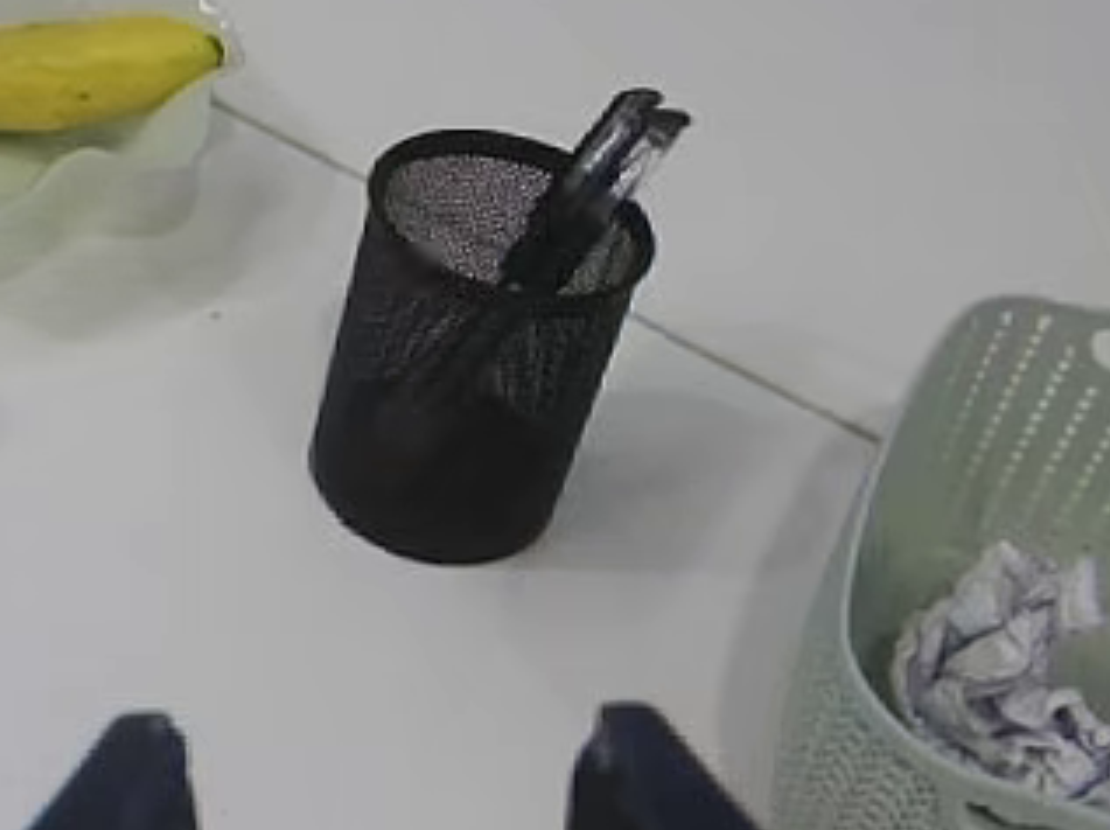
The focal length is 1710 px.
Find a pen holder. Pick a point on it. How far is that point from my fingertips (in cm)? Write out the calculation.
Where the fingertips would meet: pixel (373, 758), depth ≈ 12.1 cm
Pen holder: pixel (467, 379), depth ≈ 46.8 cm
Ahead = object depth - fingertip depth = 46.8 - 12.1 = 34.7 cm
Right of the fingertips ≈ 2.2 cm
Down from the fingertips ≈ -3.0 cm
Straight-line distance = sqrt(ahead^2 + right^2 + down^2) = sqrt(34.7^2 + 2.2^2 + (-3.0)^2) = 34.9 cm
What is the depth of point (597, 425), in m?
0.58
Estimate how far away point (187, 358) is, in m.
0.56
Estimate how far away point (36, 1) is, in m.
0.67
